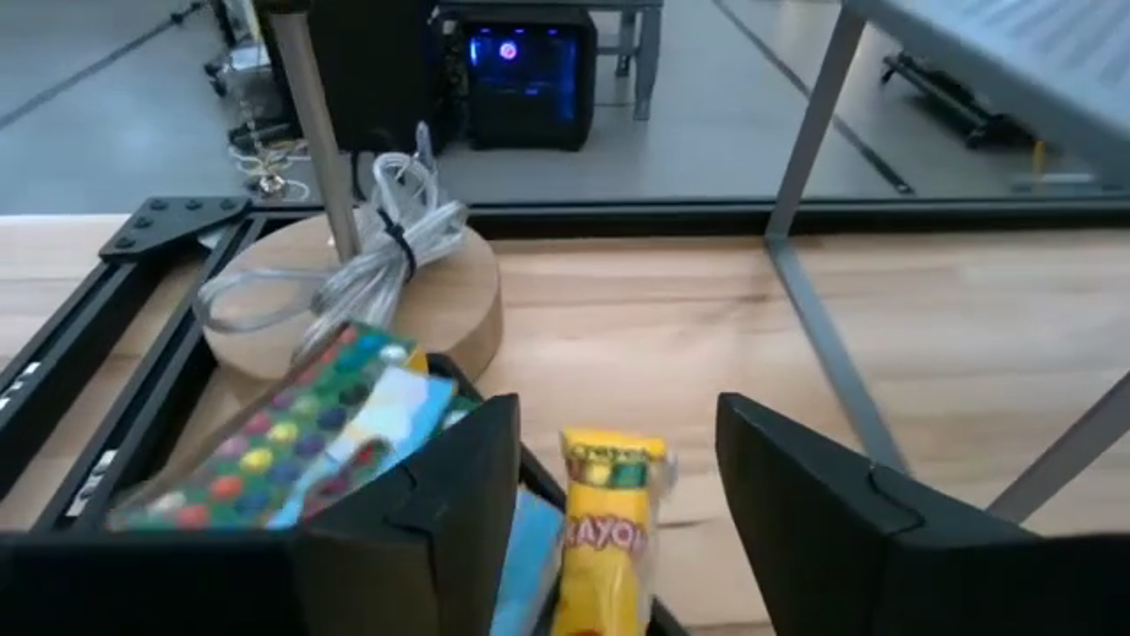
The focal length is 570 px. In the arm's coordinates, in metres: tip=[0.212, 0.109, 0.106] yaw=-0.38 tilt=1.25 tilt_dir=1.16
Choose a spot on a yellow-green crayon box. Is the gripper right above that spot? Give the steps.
Yellow-green crayon box: at (606, 523)
Going straight down, the gripper lands at: (600, 529)
Offset right in the picture ≈ 0.001 m
Offset up in the picture ≈ 0.002 m
Picture right, in the arm's axes = (cos(yaw), sin(yaw)) = (cos(-0.38), sin(-0.38)) = (0.929, -0.371)
Picture up, in the arm's axes = (-sin(yaw), cos(yaw)) = (0.371, 0.929)
Move = offset right × picture right + offset up × picture up = 0.001 × (0.929, -0.371) + 0.002 × (0.371, 0.929) = (0.002, 0.001) m
Target = tip + move = (0.212, 0.109) + (0.002, 0.001) = (0.214, 0.110) m
Distance to move = √(0.002² + 0.001²) = 0.002 m
Lined up (within 0.02 m)? 0.002 < 0.02, so yes
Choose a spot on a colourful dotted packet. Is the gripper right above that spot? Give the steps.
Colourful dotted packet: at (293, 430)
Going straight down, the gripper lands at: (600, 529)
Offset right in the picture ≈ -0.072 m
Offset up in the picture ≈ 0.012 m
Picture right, in the arm's axes = (cos(yaw), sin(yaw)) = (cos(-0.38), sin(-0.38)) = (0.929, -0.371)
Picture up, in the arm's axes = (-sin(yaw), cos(yaw)) = (0.371, 0.929)
Move = offset right × picture right + offset up × picture up = -0.072 × (0.929, -0.371) + 0.012 × (0.371, 0.929) = (-0.062, 0.038) m
Target = tip + move = (0.212, 0.109) + (-0.062, 0.038) = (0.150, 0.147) m
Distance to move = √((-0.062)² + 0.038²) = 0.073 m
Lined up (within 0.02 m)? 0.073 ≥ 0.02, so no
